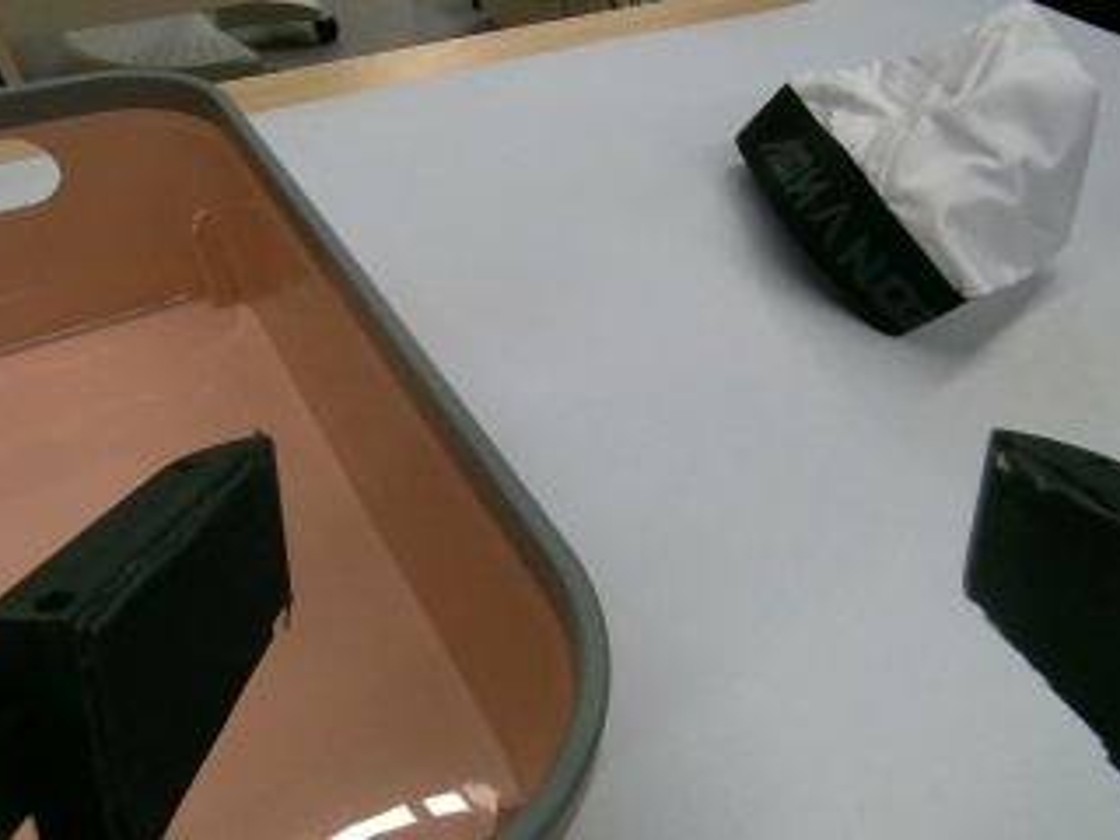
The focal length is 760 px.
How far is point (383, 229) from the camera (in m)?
0.35
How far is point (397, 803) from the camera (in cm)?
18.4
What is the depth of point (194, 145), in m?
0.26
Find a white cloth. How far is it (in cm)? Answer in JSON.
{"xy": [960, 117], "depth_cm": 28.2}
